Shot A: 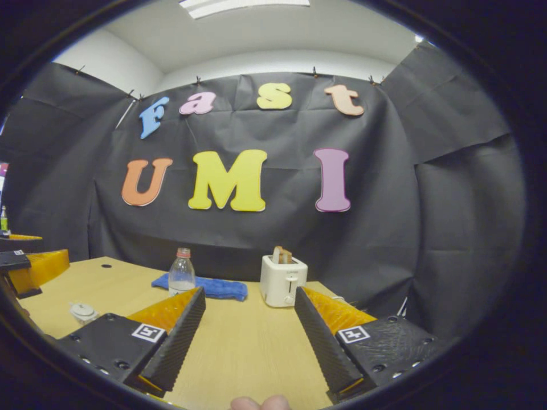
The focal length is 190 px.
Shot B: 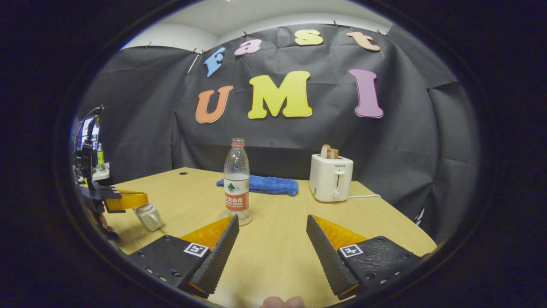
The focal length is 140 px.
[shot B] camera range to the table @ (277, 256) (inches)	7.4
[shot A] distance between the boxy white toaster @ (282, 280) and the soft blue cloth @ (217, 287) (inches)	10.3
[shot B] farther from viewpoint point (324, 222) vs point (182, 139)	point (182, 139)
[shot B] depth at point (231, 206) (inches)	11.8
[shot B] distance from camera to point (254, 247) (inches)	8.3
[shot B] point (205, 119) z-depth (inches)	32.9
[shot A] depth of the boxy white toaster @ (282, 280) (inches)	19.3
